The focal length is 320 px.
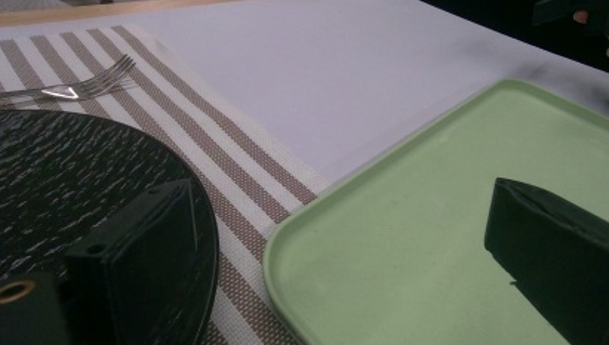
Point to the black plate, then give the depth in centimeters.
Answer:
(80,173), 17.0 centimeters

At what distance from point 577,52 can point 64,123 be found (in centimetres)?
66.4

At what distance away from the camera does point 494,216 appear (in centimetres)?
7.8

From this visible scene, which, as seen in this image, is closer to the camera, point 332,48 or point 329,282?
point 329,282

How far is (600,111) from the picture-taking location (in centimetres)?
36.0

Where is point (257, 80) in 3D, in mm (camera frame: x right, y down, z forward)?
(-44, -85, 299)

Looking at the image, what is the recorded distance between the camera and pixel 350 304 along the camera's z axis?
153 mm

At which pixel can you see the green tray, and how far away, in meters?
(406, 240), 0.185 meters

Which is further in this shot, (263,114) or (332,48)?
(332,48)

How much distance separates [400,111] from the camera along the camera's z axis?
0.299 m

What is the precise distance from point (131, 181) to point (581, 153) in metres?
0.362

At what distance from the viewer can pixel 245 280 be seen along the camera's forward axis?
156mm

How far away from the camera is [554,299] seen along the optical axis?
6.3 centimetres

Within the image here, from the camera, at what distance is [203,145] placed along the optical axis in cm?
22.1

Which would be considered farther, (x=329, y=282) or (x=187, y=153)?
(x=187, y=153)

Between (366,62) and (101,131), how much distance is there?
0.283m

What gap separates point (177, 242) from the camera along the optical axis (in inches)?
3.29

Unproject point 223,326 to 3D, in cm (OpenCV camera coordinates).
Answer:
(-3.5, 6.7, 13.9)

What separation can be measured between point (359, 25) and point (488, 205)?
13.26 inches
